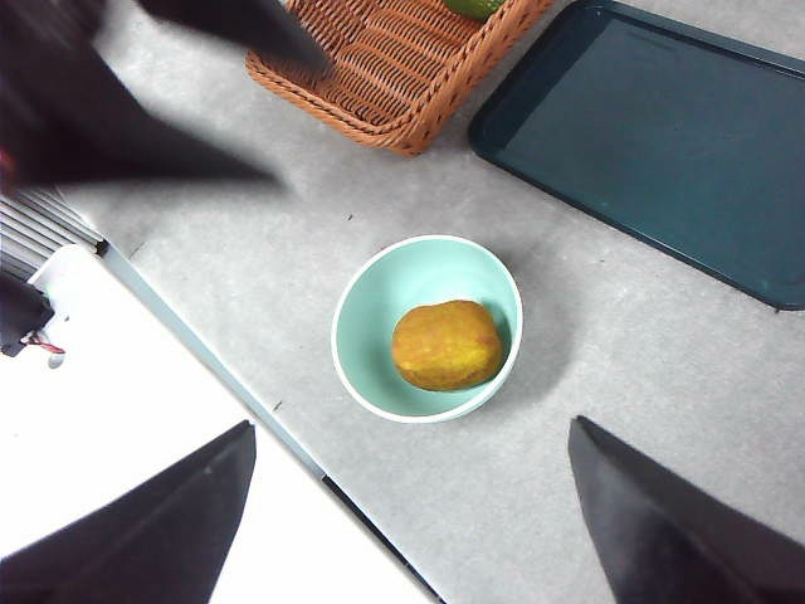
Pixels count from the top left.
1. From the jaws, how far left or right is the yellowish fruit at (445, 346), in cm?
Right by 2.0 centimeters
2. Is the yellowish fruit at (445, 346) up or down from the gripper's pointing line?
Down
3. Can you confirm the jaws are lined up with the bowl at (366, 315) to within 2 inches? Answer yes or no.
No
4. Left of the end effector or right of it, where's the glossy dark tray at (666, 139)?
Right
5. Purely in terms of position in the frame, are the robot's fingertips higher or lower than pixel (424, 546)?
Higher
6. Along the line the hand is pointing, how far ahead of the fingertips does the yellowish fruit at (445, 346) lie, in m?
About 0.204 meters
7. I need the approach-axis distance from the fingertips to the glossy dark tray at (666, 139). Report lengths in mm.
About 301 millimeters
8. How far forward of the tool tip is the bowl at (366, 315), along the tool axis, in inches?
About 9.6 inches
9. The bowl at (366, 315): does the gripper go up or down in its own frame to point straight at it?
Down
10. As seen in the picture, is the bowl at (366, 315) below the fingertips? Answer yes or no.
No
